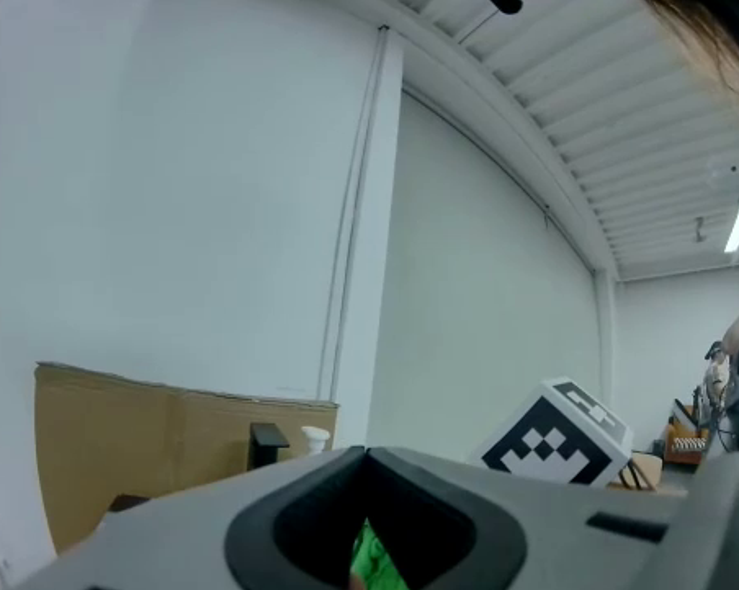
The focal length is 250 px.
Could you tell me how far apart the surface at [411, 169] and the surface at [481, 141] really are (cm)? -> 89.7 centimetres
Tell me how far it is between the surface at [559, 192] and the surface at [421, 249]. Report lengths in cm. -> 193.2 centimetres
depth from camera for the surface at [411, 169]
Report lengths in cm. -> 110.4 centimetres
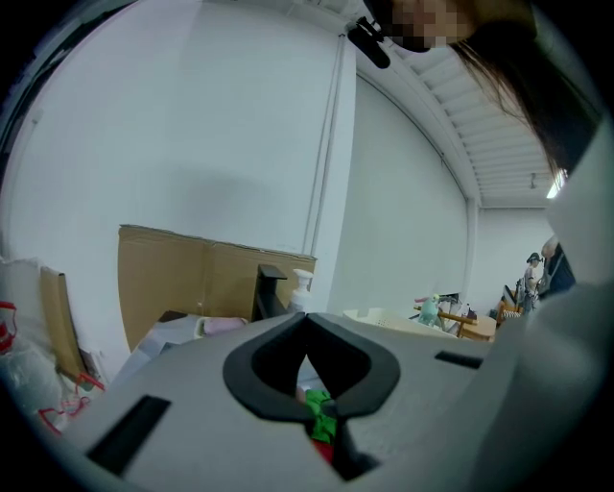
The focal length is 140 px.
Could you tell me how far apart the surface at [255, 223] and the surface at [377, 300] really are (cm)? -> 95.4 centimetres
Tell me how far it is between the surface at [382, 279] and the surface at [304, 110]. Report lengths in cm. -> 106.2 centimetres
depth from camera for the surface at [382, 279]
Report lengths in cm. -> 93.3 centimetres
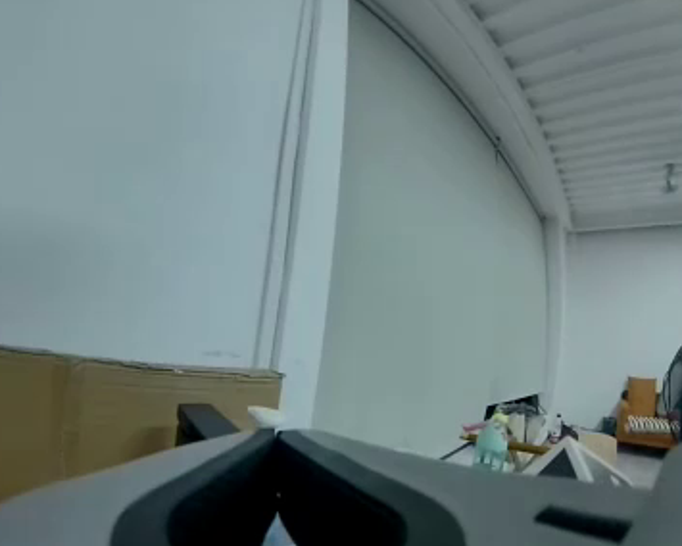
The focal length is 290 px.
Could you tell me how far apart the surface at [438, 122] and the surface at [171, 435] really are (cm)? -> 173.4 centimetres
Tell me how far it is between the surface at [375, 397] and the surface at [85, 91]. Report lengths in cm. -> 108.4 centimetres
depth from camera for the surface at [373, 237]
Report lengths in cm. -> 99.0 centimetres
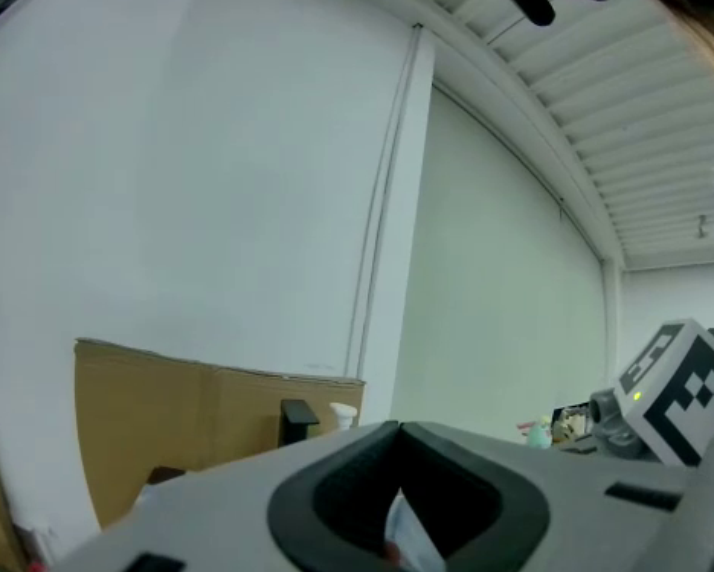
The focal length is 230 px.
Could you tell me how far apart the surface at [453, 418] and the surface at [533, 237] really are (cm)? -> 134.3 centimetres
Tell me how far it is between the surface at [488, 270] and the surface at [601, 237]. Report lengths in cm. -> 274.3 centimetres
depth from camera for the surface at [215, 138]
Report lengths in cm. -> 48.0 centimetres
